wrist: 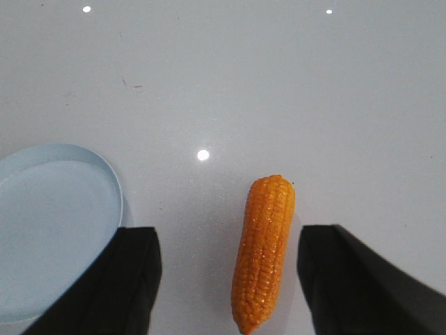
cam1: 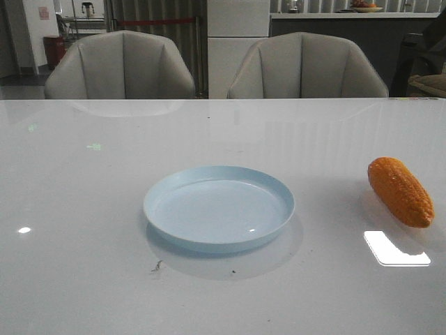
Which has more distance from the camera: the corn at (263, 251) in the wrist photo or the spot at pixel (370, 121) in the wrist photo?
the spot at pixel (370, 121) in the wrist photo

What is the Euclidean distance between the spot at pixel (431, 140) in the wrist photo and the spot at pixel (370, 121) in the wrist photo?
~0.063m

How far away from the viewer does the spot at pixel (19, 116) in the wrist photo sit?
~0.443m

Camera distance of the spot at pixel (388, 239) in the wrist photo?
~0.323m

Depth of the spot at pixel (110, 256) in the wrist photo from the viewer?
~0.096m

